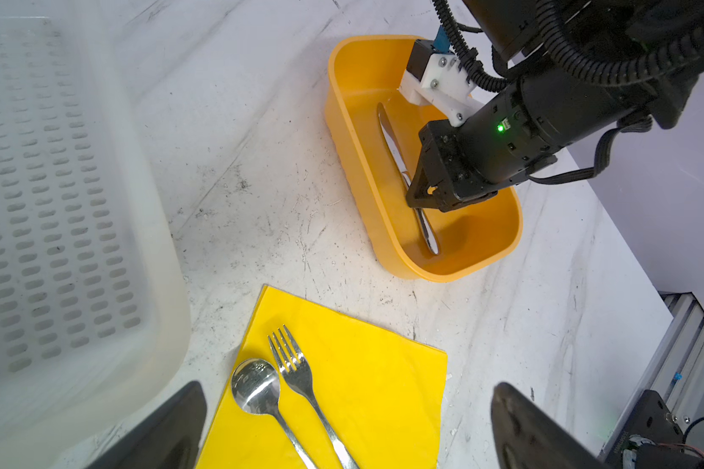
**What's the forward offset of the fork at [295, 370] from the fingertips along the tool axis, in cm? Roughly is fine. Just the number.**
11

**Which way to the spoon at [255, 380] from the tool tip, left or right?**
left

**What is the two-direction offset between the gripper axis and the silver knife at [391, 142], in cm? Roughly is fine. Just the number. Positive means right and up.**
(5, 3)

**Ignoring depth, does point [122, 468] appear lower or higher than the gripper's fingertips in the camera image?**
Lower

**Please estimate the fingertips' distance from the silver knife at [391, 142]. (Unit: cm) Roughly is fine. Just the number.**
30

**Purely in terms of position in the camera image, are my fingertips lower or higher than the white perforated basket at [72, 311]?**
Lower

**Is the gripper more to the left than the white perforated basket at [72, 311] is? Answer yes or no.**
No

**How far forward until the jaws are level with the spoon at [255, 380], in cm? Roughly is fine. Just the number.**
9

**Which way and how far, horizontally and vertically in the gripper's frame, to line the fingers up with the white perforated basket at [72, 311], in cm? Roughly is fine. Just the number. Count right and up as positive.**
(-20, -5)

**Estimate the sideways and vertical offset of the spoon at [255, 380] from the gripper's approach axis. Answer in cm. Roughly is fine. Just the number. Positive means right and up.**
(-7, -10)

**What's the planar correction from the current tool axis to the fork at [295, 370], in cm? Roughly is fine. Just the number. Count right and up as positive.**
(-5, -12)

